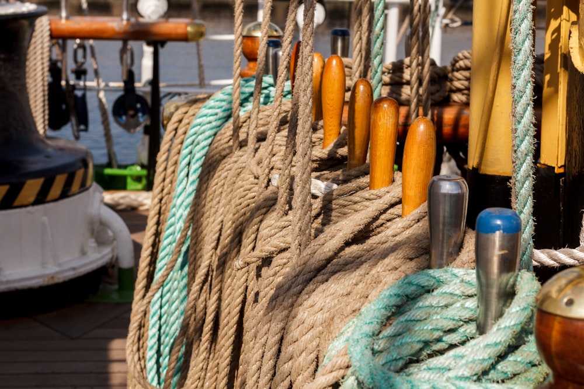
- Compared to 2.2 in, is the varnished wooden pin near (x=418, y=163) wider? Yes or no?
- No.
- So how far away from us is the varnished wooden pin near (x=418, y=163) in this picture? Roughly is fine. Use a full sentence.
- The varnished wooden pin near (x=418, y=163) sits 167 cm from the camera.
